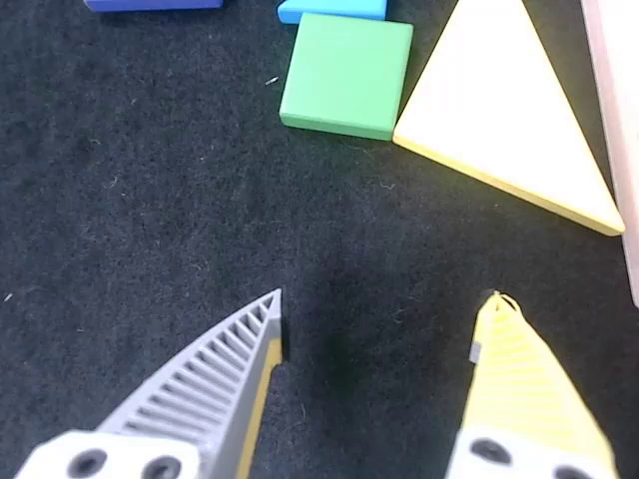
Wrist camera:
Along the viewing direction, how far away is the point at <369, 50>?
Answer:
5 inches
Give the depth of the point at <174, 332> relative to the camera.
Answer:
6 inches
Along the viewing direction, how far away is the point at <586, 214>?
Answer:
5 inches
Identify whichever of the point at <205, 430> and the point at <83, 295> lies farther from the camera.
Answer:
The point at <83, 295>
